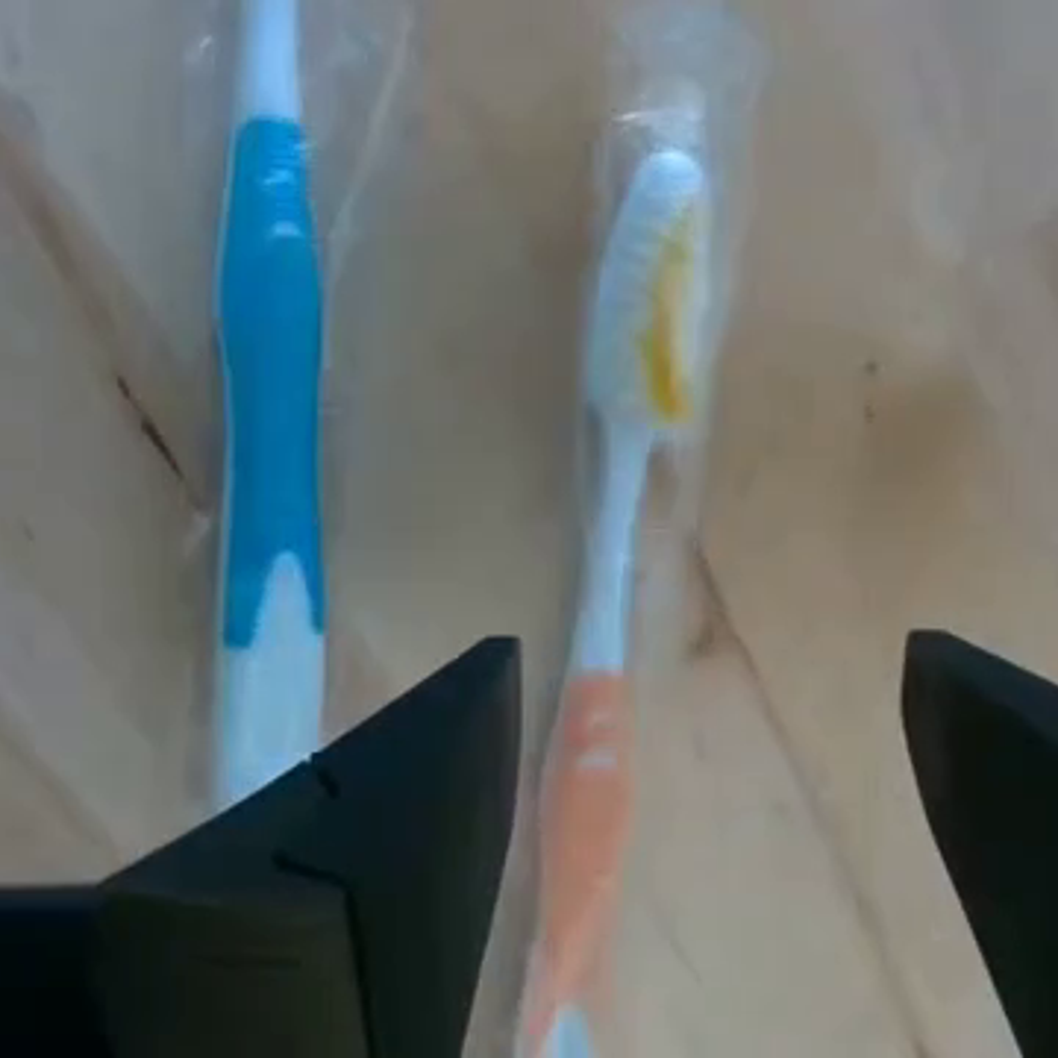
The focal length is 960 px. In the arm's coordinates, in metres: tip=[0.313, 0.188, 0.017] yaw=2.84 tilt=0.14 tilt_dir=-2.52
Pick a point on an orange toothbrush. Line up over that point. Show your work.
Orange toothbrush: pixel (601, 636)
Where the gripper would land: (702, 607)
Offset right in the picture: about -0.015 m
Offset up in the picture: about -0.004 m
Picture right, in the arm's axes = (cos(yaw), sin(yaw)) = (cos(2.84), sin(2.84)) = (-0.955, 0.297)
Picture up, in the arm's axes = (-sin(yaw), cos(yaw)) = (-0.297, -0.955)
Move = offset right * picture right + offset up * picture up = -0.015 * (-0.955, 0.297) + (-0.004) * (-0.297, -0.955) = (0.016, -0.001) m
Target = tip + move = (0.313, 0.188) + (0.016, -0.001) = (0.329, 0.187) m
Distance to move = sqrt(0.016^2 + (-0.001)^2) = 0.016 m
Lined up before the move (within 0.02 m)? 0.016 < 0.02, so yes
